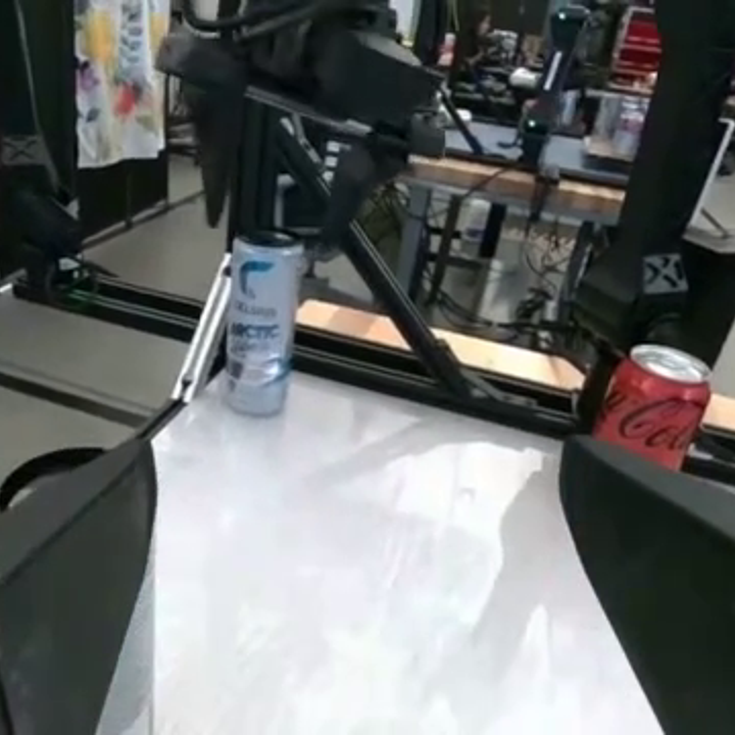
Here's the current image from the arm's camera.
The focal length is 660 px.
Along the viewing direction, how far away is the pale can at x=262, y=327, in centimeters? The pale can at x=262, y=327 sits about 55 cm away.
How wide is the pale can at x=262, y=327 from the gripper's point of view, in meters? I'd estimate 0.06 m.
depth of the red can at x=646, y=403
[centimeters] Around 47 cm.
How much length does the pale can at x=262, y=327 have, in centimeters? Probably 16 cm.
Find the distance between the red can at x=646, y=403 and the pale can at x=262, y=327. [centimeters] Looks like 29 cm.
